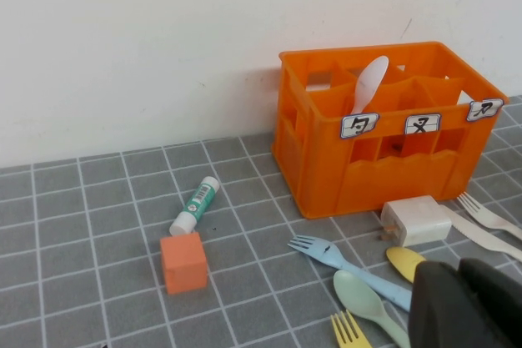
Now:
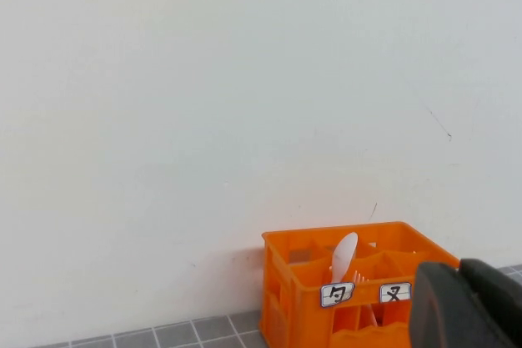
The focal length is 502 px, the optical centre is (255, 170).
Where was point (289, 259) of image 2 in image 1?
[307, 83]
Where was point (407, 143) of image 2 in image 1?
out of view
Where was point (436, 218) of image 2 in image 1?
[476, 37]
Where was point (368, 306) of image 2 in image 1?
[391, 137]
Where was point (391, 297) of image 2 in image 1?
[417, 129]
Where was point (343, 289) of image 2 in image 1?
[366, 120]
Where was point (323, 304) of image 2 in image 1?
[343, 135]
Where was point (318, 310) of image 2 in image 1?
[337, 141]
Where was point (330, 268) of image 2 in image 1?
[353, 95]
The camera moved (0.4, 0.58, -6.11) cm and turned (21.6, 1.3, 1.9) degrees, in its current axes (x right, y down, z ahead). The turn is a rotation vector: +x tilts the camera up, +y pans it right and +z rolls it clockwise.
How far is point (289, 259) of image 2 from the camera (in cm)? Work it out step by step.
Same point in image 1: (307, 83)
Lens distortion: small
Corrected for the turn = (307, 83) rotated by (-21.6, -1.3, -1.9) degrees = (296, 273)
Disparity in y = 273 − 259 = 14 px
Pixels from centre = 273 − 170 = 103 px
Depth = (focal length × move down − pixels from centre × move ahead) / disparity = (502 × 0.58 − 103 × (-6.11)) / 14 = (291.16 − (-629.33)) / 14 = 920.49 / 14 = 65.7 cm
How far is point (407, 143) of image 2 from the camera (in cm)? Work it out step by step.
Same point in image 1: out of view, so can't triangulate
Depth by eye ≈ 71.2 cm
